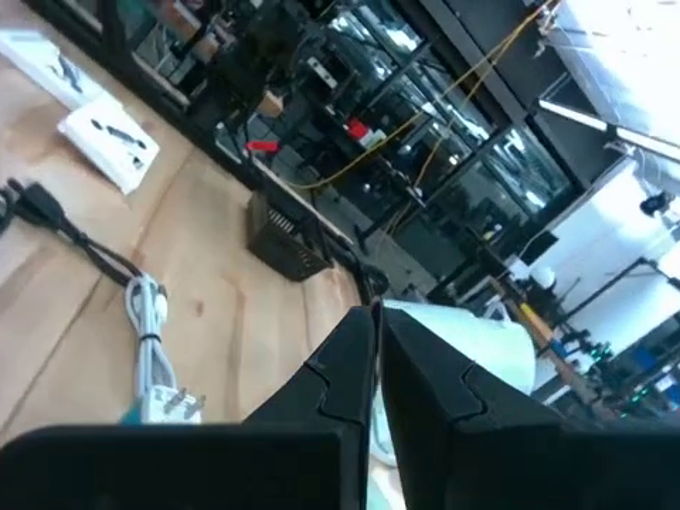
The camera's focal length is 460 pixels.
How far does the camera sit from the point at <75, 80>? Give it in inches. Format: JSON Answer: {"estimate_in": 20}
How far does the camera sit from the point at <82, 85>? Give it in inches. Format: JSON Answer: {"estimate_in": 20}
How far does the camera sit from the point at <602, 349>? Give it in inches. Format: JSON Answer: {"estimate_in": 138}
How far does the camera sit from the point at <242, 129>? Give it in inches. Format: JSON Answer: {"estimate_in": 29}
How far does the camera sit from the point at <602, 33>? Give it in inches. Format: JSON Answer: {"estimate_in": 149}
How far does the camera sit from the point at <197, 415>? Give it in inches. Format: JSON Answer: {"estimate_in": 10}
